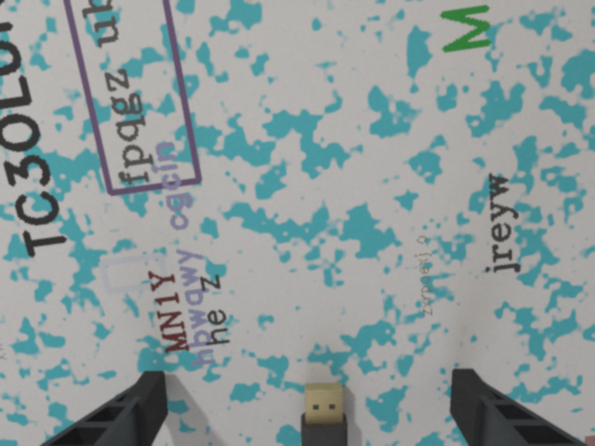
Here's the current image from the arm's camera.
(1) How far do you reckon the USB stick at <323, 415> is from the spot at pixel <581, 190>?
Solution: Around 10.7 cm.
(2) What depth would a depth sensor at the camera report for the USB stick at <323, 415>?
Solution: Around 12.1 cm.
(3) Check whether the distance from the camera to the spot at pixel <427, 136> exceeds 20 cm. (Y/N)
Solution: N
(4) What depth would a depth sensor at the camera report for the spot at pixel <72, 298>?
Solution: 12.2 cm, roughly.
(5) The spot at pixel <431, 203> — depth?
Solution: 11.6 cm.
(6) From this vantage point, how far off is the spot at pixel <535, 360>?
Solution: I'd say 12.5 cm.
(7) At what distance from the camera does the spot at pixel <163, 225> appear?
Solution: Around 11.8 cm.
